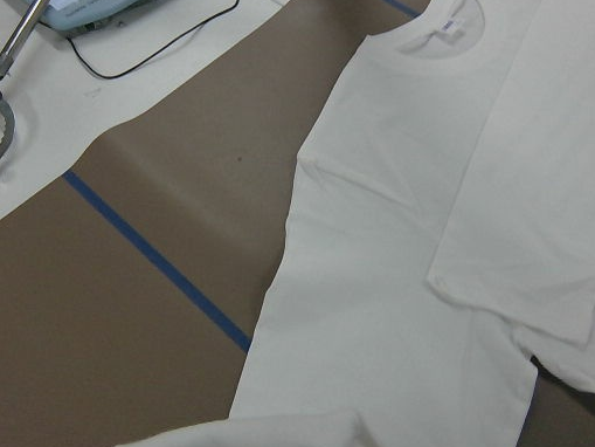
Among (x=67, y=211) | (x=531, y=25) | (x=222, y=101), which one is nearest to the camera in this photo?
(x=67, y=211)

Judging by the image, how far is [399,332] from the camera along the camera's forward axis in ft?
1.404

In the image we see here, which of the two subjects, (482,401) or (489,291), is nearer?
(482,401)

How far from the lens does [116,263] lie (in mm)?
468

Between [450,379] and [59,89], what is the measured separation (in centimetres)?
60.8

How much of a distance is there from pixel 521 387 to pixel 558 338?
0.050m

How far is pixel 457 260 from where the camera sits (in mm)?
455

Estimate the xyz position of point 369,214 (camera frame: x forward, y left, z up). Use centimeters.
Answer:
(48.3, -6.4, 0.8)

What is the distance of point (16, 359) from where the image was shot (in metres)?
0.429

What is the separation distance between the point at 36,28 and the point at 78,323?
1.763 feet

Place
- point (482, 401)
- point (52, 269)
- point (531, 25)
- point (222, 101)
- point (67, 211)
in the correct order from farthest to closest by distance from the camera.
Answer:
point (531, 25) → point (222, 101) → point (67, 211) → point (52, 269) → point (482, 401)

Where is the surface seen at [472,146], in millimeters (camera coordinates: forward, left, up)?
(518, -168, 73)

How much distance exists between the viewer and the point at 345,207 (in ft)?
1.600

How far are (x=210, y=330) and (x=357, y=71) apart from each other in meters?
0.313

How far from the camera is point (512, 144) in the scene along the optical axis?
517mm

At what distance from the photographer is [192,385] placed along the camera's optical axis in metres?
0.414

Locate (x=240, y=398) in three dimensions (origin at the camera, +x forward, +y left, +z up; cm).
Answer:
(40.8, 4.2, -12.9)

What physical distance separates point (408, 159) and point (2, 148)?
48.3cm

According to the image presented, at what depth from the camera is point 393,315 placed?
0.435 m

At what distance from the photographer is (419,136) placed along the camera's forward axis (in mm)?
527

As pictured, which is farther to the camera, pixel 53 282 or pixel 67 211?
pixel 67 211

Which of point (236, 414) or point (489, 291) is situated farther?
point (489, 291)

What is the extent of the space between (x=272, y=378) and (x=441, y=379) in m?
0.125
